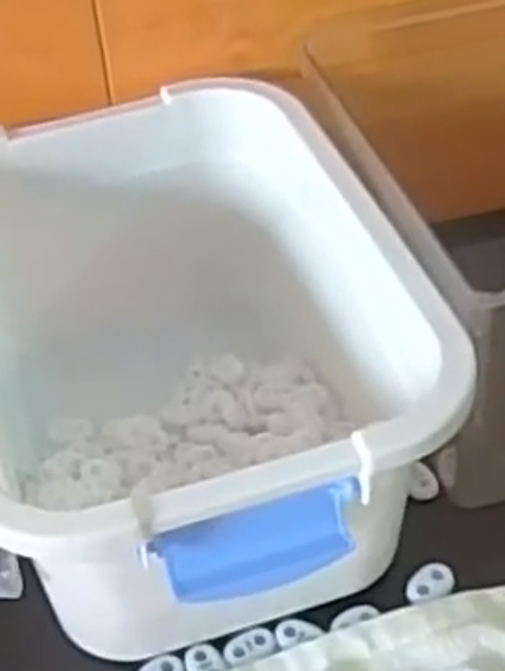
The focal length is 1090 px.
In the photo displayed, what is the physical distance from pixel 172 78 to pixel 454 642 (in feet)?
0.998

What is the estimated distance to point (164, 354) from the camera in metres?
0.566

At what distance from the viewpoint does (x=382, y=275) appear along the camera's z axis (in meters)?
0.439

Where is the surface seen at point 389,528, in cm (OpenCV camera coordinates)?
(5.7, 8.1, 45.1)

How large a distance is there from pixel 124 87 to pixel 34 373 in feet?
0.491

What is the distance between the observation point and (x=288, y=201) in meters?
0.523

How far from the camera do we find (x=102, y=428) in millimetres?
529

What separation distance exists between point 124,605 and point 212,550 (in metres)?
0.056

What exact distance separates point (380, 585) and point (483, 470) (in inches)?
3.15

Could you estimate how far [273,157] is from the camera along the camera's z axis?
0.519 m

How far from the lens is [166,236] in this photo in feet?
1.818

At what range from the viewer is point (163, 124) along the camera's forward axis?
1.757 ft

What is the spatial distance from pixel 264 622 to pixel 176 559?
0.293 ft

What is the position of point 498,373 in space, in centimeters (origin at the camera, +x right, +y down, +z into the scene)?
(12.3, 2.0, 55.1)

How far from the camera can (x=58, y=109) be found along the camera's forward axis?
546 mm

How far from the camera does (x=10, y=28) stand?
514 mm

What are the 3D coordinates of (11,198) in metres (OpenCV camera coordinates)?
(-0.117, -0.066, 0.529)
